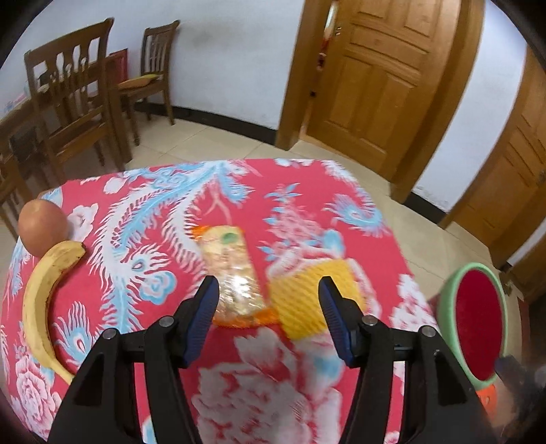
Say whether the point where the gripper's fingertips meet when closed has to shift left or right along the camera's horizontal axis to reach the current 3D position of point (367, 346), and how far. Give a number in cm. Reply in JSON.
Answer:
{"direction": "right", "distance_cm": 3.7}

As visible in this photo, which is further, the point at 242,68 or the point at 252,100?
the point at 252,100

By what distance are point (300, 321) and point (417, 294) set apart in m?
0.159

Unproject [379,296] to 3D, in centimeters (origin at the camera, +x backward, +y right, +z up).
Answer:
(-19.4, 11.5, -7.4)

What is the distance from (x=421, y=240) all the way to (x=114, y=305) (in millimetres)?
1407

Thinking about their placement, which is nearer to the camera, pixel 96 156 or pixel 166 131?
pixel 96 156

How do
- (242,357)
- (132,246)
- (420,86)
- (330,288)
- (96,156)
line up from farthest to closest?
(96,156), (420,86), (132,246), (242,357), (330,288)

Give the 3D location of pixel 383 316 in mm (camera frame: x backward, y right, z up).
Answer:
(-179, 114, -92)

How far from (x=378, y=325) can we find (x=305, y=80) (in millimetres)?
1349

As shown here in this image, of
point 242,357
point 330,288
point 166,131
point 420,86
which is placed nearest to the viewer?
point 330,288

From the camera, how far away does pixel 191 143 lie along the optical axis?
132.1 centimetres

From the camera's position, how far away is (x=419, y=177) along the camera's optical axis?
3.448 ft

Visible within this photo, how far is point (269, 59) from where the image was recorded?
0.971 m

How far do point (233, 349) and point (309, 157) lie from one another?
139.5 centimetres

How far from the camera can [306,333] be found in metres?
0.155

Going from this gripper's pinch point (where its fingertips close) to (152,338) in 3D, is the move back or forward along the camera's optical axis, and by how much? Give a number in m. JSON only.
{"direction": "back", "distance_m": 0.068}

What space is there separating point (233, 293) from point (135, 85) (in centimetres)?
163.8

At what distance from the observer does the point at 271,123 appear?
130.1 centimetres

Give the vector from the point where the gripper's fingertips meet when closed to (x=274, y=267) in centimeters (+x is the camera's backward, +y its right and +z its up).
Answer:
(-7.0, 0.3, -0.4)

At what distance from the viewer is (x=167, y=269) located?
179 mm

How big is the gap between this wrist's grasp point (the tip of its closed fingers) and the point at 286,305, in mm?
43

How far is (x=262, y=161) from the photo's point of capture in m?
0.314

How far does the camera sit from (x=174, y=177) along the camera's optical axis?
0.855 ft

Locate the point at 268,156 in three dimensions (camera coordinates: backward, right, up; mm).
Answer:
(-1319, -19, 458)

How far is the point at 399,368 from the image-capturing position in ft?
0.469

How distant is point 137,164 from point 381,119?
1660 millimetres

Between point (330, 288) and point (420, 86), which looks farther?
point (420, 86)
